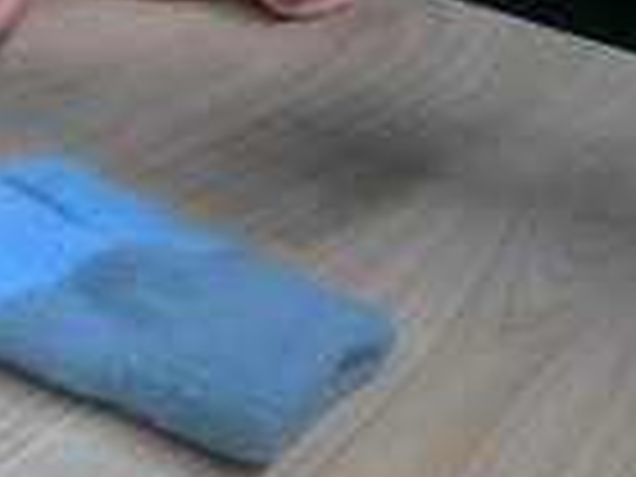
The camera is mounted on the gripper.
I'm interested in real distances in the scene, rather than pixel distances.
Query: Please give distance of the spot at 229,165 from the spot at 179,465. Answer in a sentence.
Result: I get 5.1 inches.
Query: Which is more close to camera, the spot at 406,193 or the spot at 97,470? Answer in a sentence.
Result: The spot at 97,470 is closer.
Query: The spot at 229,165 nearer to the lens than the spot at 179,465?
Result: no
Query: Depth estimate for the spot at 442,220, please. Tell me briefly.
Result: Approximately 11.6 inches.
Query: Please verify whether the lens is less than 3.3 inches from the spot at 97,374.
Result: no
